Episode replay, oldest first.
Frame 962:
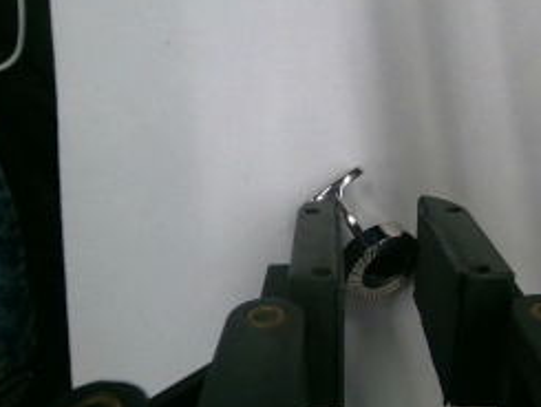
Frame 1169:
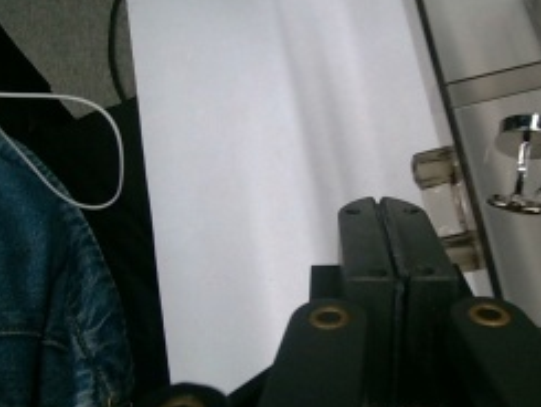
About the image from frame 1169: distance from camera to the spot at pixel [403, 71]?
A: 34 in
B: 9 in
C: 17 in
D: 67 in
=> B
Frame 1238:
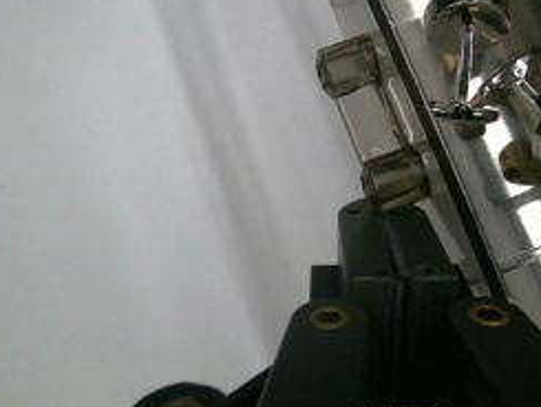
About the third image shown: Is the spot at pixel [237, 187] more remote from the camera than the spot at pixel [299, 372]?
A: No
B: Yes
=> B
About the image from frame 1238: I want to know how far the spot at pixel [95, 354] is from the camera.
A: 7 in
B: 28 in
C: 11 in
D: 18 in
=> A
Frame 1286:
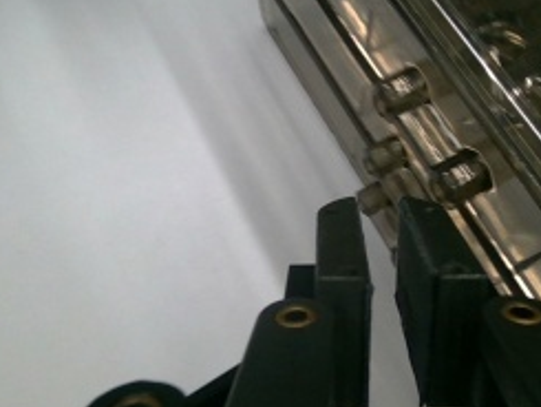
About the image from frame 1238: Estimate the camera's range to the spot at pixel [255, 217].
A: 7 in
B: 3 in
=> A
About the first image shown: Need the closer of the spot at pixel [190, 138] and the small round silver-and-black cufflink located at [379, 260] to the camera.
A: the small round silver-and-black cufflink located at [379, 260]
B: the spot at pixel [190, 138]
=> A
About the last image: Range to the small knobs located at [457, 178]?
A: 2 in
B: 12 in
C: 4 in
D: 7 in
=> C
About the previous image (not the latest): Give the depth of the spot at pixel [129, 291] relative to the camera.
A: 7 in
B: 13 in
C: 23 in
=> A
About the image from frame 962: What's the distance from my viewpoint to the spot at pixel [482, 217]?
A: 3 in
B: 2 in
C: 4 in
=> C
